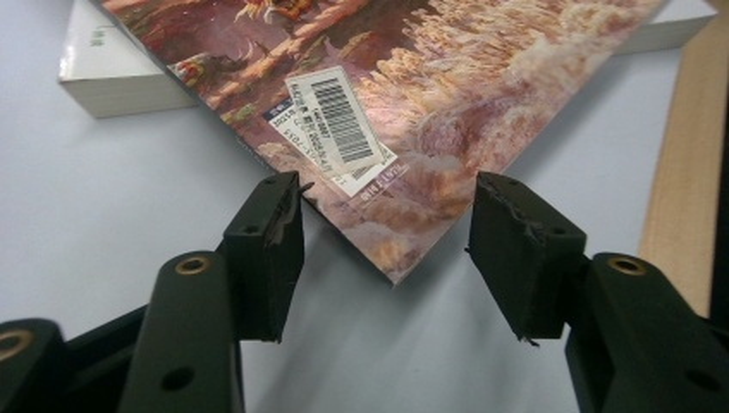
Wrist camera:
Would the NumPy slice img[:, :img.shape[1] // 2] include the white book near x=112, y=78?
Answer:
yes
If this image were displayed mirrored, would the white book show up on the right or left half?
Answer:
right
